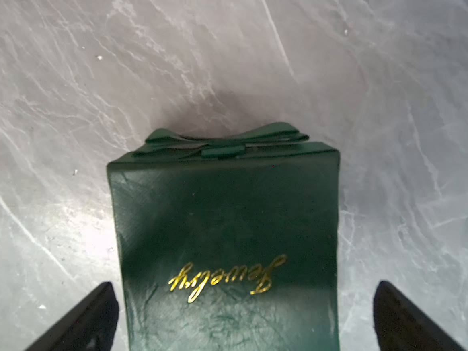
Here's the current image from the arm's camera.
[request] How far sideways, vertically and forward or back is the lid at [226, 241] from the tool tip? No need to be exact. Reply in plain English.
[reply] About 7mm to the left, 17mm up and 8mm forward.
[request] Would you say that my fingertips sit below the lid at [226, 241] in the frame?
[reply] Yes.
